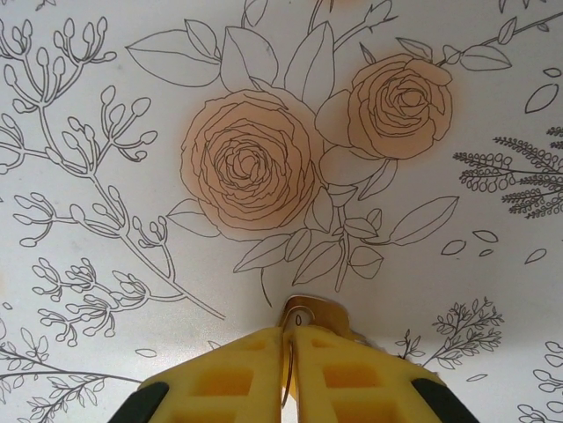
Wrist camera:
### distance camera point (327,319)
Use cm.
Roughly 9.9 cm

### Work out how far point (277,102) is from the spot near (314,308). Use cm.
Roughly 5.8 cm

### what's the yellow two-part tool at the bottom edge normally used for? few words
gripping and holding objects

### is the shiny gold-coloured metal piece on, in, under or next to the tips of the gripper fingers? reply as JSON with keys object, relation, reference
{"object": "gold-coloured metal piece", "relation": "next to", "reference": "gripper fingertips"}

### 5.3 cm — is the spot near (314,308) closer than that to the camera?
No

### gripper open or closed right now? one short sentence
The gripper is closed, with its two fingers together in the middle.

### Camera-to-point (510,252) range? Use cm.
Roughly 9.1 cm

